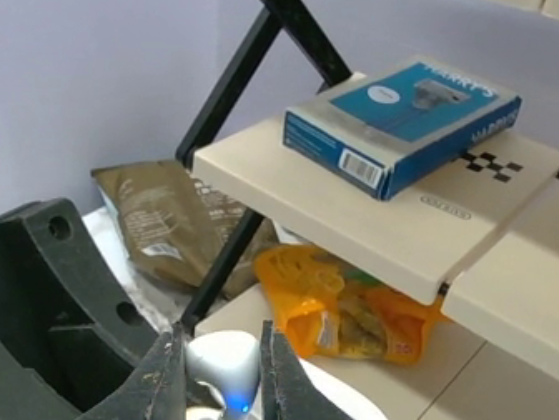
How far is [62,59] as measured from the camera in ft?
2.549

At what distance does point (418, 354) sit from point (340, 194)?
0.212m

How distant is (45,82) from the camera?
77.3 cm

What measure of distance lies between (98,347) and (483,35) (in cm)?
63.1

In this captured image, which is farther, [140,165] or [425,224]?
[140,165]

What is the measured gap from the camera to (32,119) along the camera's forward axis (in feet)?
2.554

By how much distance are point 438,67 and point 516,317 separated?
0.309 metres

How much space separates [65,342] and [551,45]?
617mm

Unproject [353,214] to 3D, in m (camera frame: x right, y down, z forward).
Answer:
(0.055, 0.004, 0.496)

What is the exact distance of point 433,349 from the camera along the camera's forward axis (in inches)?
26.24

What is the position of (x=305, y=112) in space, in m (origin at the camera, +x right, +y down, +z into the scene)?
(0.021, -0.080, 0.556)

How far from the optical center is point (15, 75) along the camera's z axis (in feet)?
2.427

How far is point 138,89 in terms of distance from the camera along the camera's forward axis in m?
0.887

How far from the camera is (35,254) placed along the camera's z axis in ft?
0.600

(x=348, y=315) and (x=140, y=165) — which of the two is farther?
(x=140, y=165)

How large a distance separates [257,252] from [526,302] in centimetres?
36.3

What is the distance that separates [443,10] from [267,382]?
0.685 metres

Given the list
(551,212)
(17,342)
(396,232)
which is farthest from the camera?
(551,212)

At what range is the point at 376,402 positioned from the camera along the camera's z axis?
23.84 inches

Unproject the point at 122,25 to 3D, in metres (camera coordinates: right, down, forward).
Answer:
(-0.196, -0.227, 0.824)

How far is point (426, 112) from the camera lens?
575 mm

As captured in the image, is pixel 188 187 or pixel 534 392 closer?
pixel 534 392

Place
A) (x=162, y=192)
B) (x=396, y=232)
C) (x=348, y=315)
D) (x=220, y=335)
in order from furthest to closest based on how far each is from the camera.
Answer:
(x=162, y=192) → (x=348, y=315) → (x=396, y=232) → (x=220, y=335)
